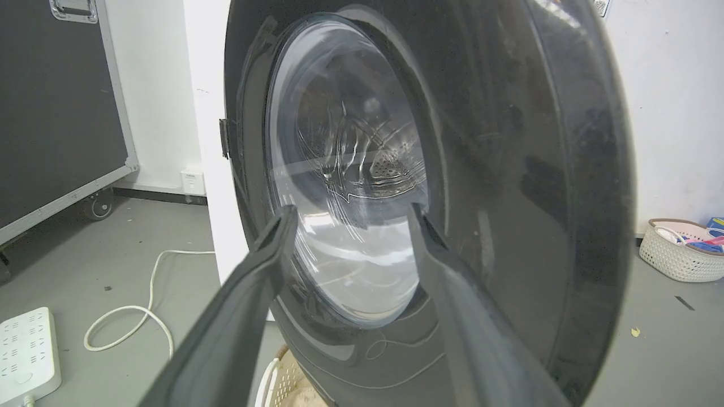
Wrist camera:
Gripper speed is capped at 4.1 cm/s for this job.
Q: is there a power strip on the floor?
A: Yes, at the left.
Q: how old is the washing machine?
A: Can't tell its age from the photo.
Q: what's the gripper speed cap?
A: 4.1 cm/s
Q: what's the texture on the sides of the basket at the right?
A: Perforated, full of small holes
Q: The surface at (153,221) and the black wheeled case at (57,102): which of them is farther from the lens?
A: The surface at (153,221)
